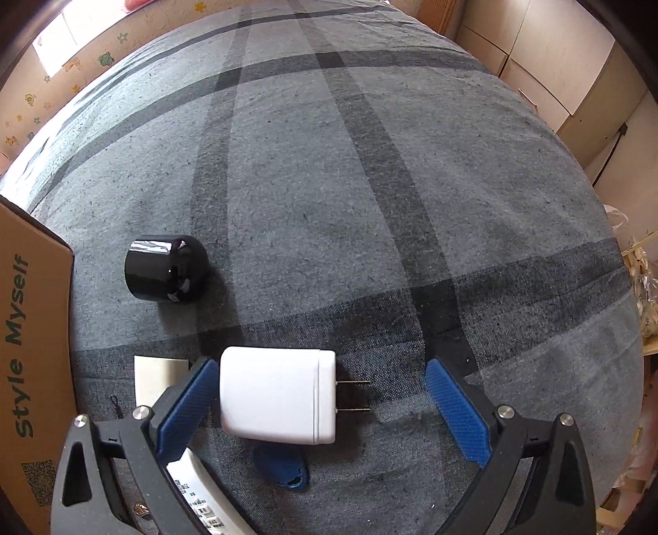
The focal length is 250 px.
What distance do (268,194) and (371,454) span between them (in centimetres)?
15.2

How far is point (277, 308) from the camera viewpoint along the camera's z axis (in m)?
0.123

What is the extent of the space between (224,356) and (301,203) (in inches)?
3.62

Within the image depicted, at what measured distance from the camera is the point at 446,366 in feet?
0.304

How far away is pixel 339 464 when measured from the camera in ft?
0.328

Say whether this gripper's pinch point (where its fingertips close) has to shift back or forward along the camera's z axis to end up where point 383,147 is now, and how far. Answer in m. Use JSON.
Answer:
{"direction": "forward", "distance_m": 0.022}

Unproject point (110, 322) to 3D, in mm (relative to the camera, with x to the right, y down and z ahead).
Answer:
(-147, 25, 126)

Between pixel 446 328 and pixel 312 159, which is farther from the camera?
pixel 312 159

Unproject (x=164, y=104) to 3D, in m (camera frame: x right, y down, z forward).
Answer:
(-0.190, -0.215, 0.197)

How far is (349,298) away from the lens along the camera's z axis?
122mm

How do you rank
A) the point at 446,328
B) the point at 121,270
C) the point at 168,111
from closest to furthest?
the point at 446,328, the point at 121,270, the point at 168,111

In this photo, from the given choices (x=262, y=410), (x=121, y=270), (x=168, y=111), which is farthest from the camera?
(x=168, y=111)

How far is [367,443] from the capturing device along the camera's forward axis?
10.2cm

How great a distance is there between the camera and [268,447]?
0.334ft

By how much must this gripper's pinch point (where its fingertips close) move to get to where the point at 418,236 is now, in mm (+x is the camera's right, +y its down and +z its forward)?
(50, -64, 1)

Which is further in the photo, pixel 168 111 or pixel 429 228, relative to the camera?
pixel 168 111

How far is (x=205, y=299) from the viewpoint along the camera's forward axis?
0.127 meters

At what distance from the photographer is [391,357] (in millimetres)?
113

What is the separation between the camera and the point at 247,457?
10.3 cm

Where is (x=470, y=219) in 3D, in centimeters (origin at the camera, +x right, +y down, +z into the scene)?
(8.8, -4.0, 13.1)

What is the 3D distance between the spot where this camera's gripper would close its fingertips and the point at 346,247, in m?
0.057

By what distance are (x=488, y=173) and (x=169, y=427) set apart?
22.5cm

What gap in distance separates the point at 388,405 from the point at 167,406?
0.306ft

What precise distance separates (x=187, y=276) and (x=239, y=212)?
0.172ft

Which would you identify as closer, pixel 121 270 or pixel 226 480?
pixel 226 480

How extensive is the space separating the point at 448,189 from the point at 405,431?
14.0cm

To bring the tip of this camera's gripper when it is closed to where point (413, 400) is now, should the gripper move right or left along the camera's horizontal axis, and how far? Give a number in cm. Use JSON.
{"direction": "right", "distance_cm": 4.1}
